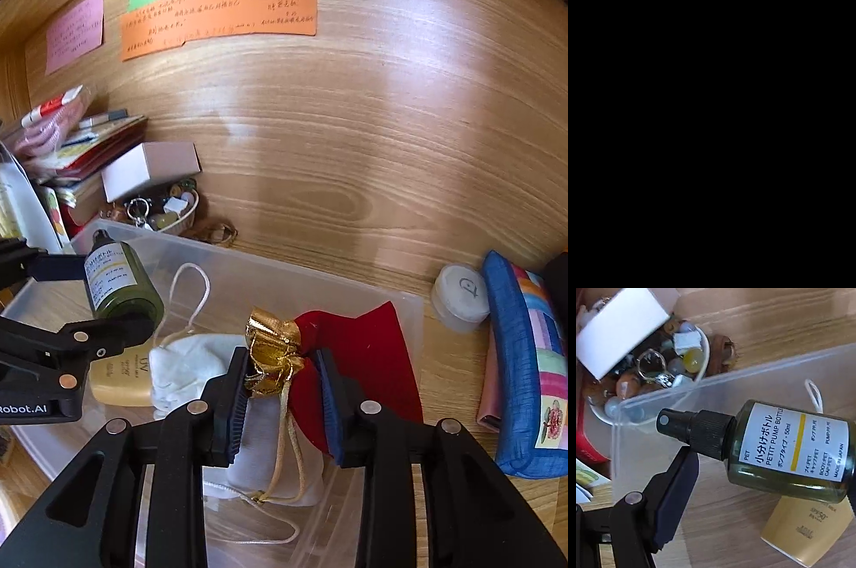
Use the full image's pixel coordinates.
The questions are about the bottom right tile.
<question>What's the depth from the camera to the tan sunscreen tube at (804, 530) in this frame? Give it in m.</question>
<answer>0.12 metres</answer>
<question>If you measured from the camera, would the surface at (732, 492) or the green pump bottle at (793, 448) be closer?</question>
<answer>the green pump bottle at (793, 448)</answer>
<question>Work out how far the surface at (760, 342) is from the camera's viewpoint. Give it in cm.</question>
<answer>24 centimetres</answer>
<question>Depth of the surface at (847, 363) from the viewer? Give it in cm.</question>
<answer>13 centimetres</answer>
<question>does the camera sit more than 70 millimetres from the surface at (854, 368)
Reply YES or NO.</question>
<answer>YES</answer>
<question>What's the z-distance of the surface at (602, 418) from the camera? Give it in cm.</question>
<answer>17 centimetres</answer>
